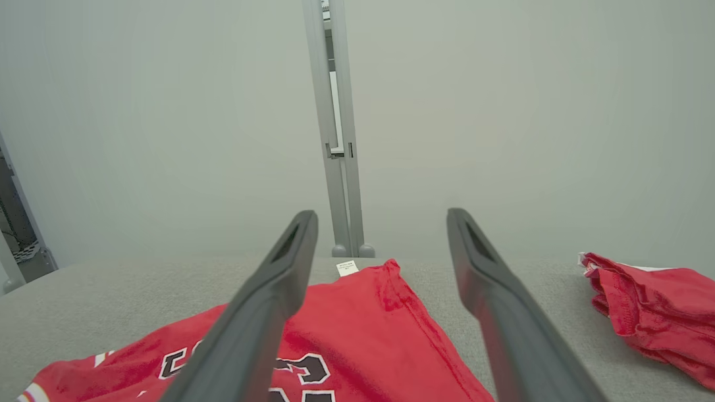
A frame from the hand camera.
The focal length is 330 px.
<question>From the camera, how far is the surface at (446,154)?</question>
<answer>The depth is 71.2 centimetres.</answer>
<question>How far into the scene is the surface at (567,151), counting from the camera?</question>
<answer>About 66.0 centimetres from the camera.</answer>
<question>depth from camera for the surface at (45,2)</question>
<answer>Approximately 77.3 centimetres.</answer>
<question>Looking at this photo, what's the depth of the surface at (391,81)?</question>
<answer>Looks like 68.3 centimetres.</answer>
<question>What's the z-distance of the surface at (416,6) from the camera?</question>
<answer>It's 62.7 centimetres away.</answer>
